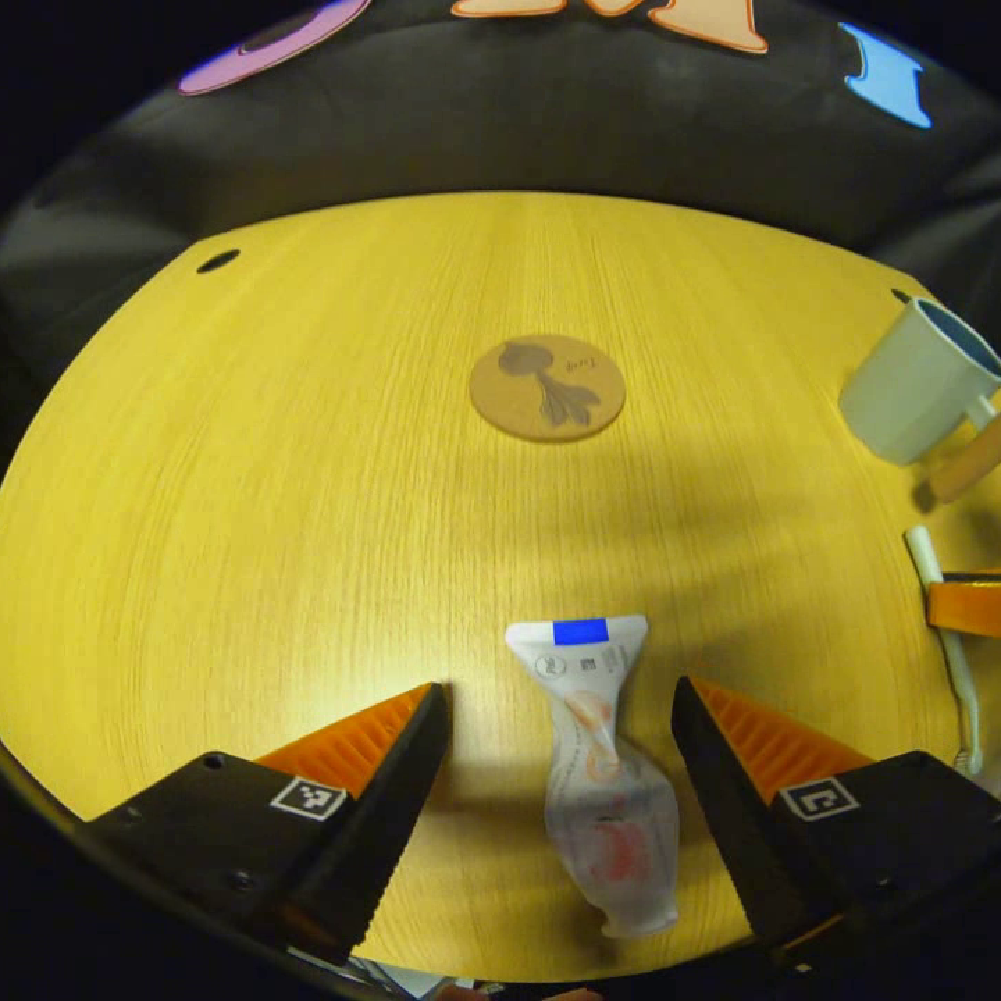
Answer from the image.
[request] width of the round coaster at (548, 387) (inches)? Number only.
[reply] 3.2
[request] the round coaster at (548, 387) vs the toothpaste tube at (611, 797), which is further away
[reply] round coaster
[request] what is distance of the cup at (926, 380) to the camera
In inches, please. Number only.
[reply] 6.6
